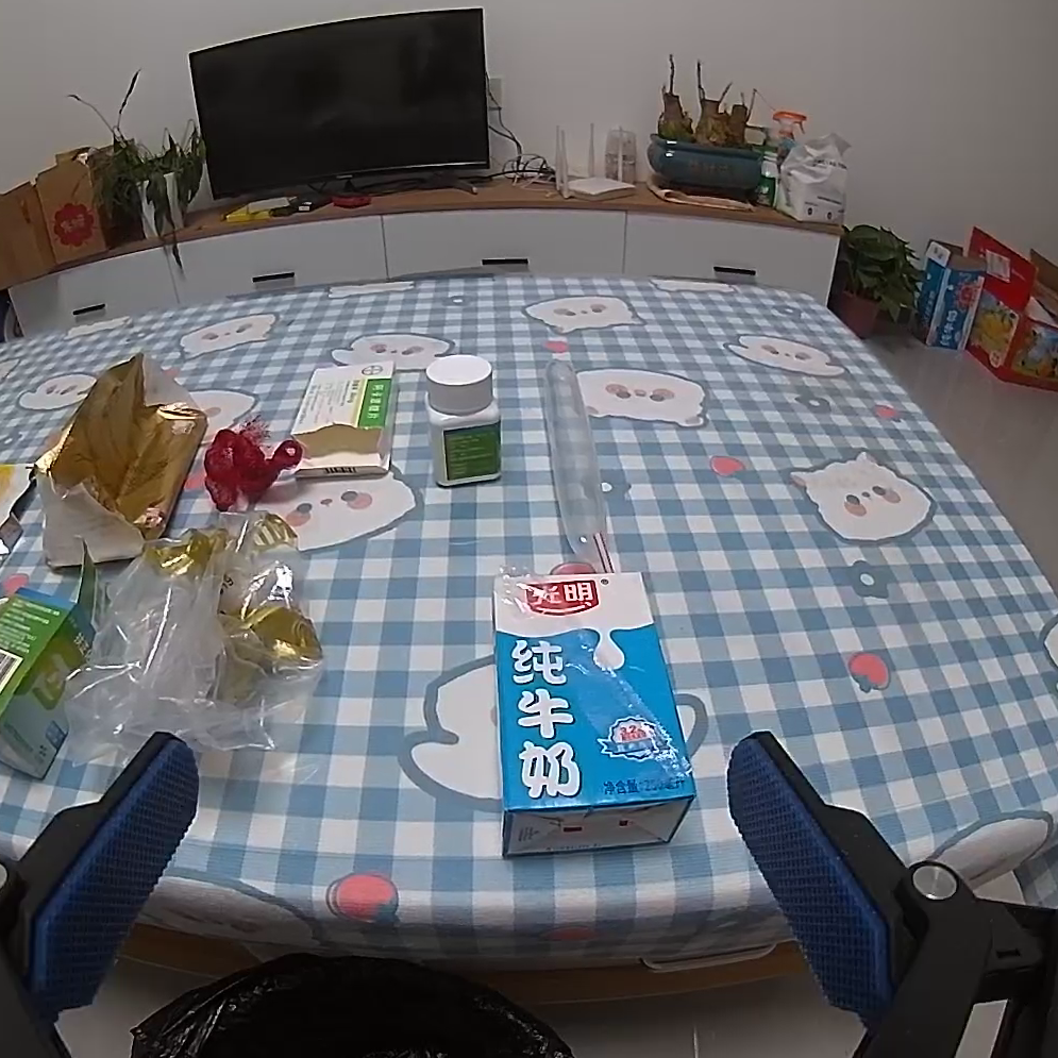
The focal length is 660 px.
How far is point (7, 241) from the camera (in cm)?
126.9
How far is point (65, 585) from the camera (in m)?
0.342
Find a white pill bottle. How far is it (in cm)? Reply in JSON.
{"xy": [456, 383], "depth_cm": 34.4}
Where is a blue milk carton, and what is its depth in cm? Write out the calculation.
Location: (587, 714)
Edge pixels: (497, 716), (675, 709)
Span in pixels = √((675 - 497)² + (716 - 709)²) = 178 px
True span ≈ 6.4 cm
Depth = focal length × true span / span in pixels = 660 × 6.4 / 178 = 23.7 cm
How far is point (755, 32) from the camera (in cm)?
114.2
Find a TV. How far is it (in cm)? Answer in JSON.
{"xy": [380, 95], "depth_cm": 127.2}
